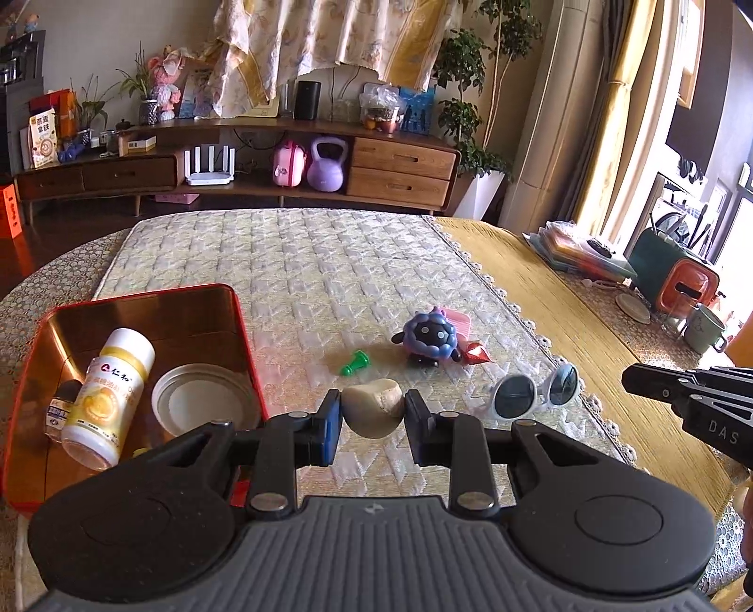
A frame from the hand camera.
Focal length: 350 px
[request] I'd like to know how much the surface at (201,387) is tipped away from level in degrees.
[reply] 11°
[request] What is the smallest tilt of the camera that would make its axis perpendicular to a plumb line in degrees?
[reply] 35°
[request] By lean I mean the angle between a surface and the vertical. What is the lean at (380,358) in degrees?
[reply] 90°
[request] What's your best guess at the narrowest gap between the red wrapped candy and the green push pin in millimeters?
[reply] 90 mm
